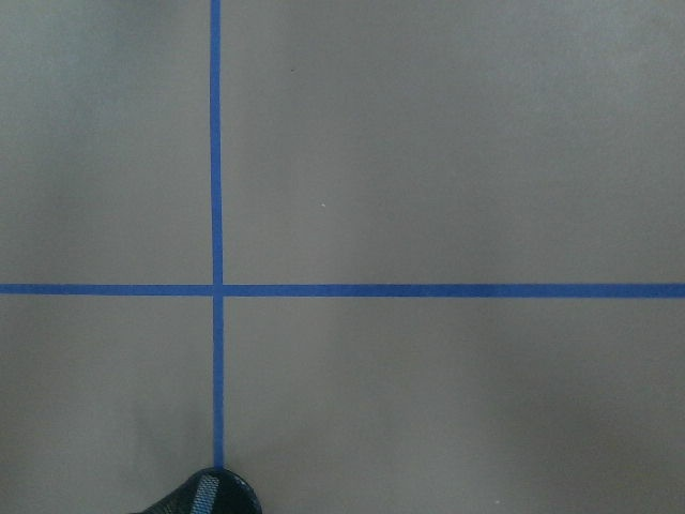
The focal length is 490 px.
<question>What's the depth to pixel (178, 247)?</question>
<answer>Roughly 0.441 metres</answer>
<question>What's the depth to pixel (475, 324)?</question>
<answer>Roughly 0.363 metres</answer>
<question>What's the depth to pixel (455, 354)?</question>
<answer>Roughly 0.367 metres</answer>
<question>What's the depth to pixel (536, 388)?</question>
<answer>Roughly 0.349 metres</answer>
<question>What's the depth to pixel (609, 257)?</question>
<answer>Roughly 0.339 metres</answer>
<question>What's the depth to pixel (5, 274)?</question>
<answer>Roughly 0.500 metres</answer>
